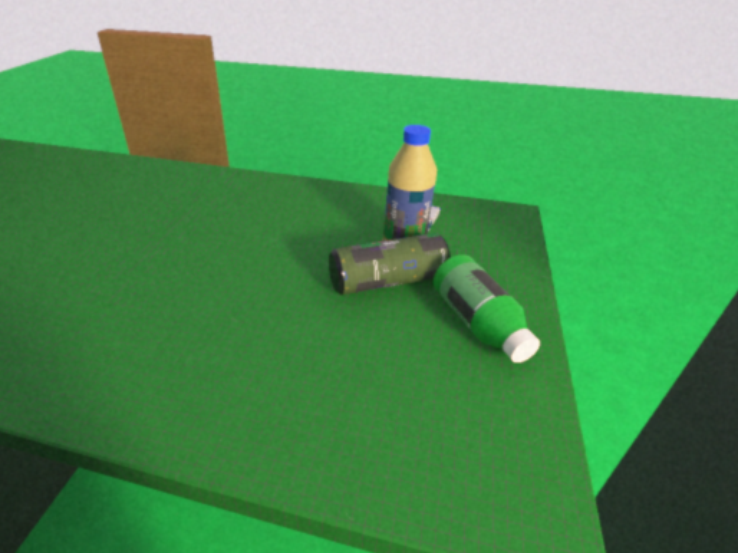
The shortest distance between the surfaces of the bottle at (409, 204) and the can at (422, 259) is 1.3 centimeters.
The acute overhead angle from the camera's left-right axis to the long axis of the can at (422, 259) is 19°.
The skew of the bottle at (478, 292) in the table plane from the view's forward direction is 27°.
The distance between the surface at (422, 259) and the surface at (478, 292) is 8.0 centimeters.
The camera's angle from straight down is 52°.
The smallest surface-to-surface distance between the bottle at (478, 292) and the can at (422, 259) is 1.1 centimeters.
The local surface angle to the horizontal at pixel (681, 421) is 90°.
